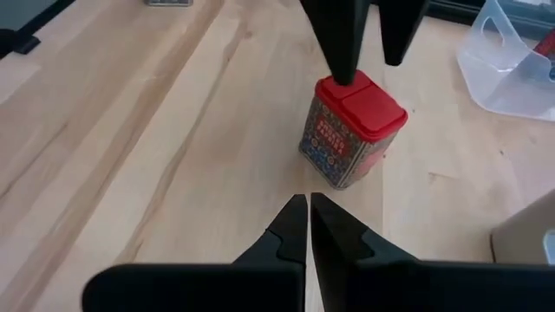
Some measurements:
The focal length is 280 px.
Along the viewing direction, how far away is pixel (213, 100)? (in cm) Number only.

30.0

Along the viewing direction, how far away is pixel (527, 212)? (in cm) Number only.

21.3

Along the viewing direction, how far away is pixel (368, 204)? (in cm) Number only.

25.2

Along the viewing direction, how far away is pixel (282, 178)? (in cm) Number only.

25.7

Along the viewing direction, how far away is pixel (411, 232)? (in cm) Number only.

24.1

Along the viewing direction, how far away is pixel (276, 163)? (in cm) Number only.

26.5

